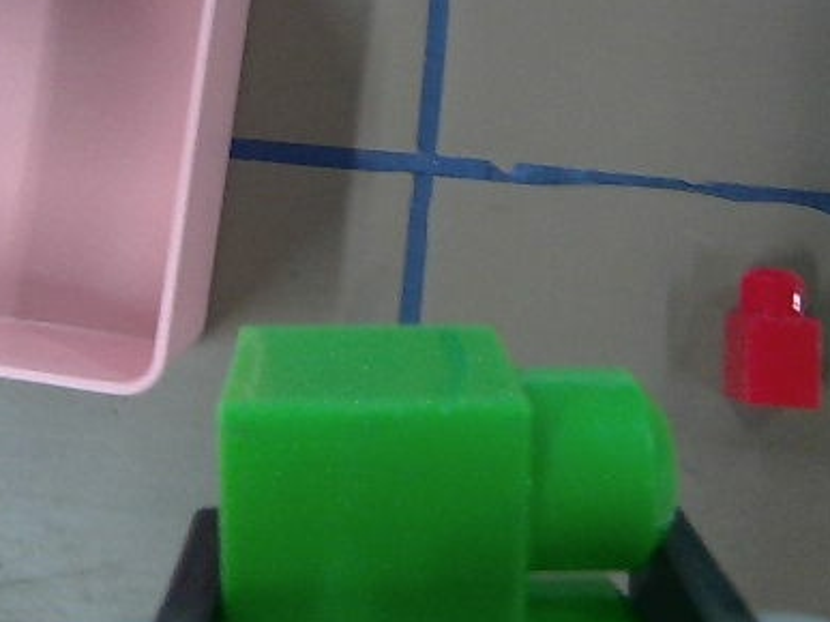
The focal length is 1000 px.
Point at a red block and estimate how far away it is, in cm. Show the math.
Pixel: (771, 331)
Opposite edges: (772, 405), (777, 268)
Size in the image = √((777 - 772)² + (405 - 268)²) = 137 px
Physical size ≈ 5.8 cm
Distance from the camera = focal length × physical size / size in the image = 1000 × 5.8 / 137 = 42.3 cm
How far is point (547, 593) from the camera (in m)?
0.143
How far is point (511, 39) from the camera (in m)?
0.466
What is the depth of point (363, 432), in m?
0.122
